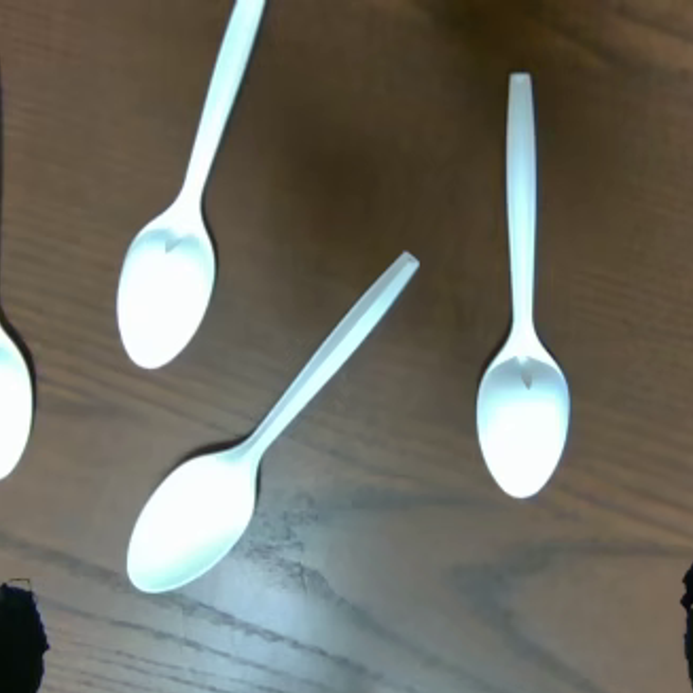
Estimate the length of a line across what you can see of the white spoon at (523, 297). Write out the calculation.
True size ≈ 17.0 cm
Opposite edges: (523, 75), (523, 496)
Size in the image = 496 - 75 = 421 px
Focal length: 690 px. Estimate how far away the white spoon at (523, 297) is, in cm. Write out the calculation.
Depth = focal length · true size / size in the image = 690 · 17.0 / 421 = 27.9 cm
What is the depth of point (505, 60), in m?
0.275
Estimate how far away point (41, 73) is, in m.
0.273
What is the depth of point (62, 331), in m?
0.278
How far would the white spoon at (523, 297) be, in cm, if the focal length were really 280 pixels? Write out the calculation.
Depth = focal length · true size / size in the image = 280 · 17.0 / 421 = 11.3 cm
